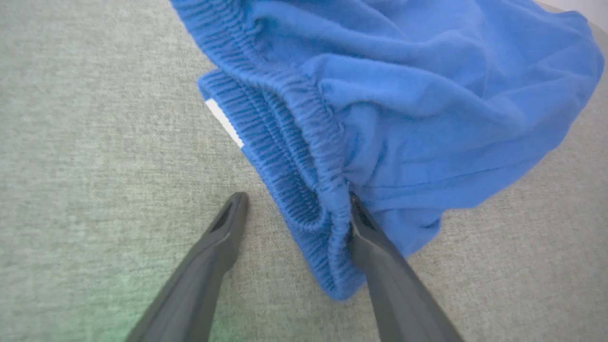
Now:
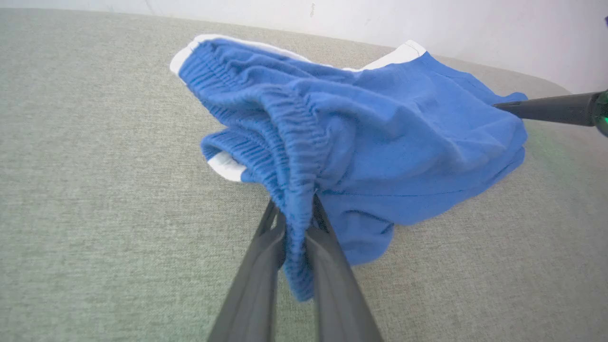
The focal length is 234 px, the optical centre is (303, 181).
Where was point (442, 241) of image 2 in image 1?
[471, 229]
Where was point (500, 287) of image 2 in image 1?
[536, 287]
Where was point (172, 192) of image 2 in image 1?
[81, 171]
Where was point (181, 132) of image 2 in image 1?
[98, 76]
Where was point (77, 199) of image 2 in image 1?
out of view
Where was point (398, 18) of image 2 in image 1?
out of view
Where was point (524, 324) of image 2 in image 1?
[558, 331]
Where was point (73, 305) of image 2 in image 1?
out of view
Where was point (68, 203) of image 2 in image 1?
out of view
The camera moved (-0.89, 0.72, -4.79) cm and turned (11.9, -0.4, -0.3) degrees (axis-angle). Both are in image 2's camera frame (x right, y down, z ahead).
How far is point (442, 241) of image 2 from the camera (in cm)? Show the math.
Same point in image 1: (471, 229)
Lens distortion: small
Corrected for the turn = (471, 229) rotated by (-11.9, 0.4, 0.3) degrees = (485, 284)
Shift in x = 485 - 442 = 43 px
Pixels from centre = 485 - 303 = 182 px
Depth = (focal length × move right - pixels from centre × move ahead) / shift = (234 × (-0.89) - 182 × (-4.79)) / 43 = (-208.26 - (-871.78)) / 43 = 663.52 / 43 = 15.4 cm
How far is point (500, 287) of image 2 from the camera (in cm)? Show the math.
Same point in image 1: (536, 287)
Lens distortion: too large to triangulate
Estimated depth ≈ 14.4 cm
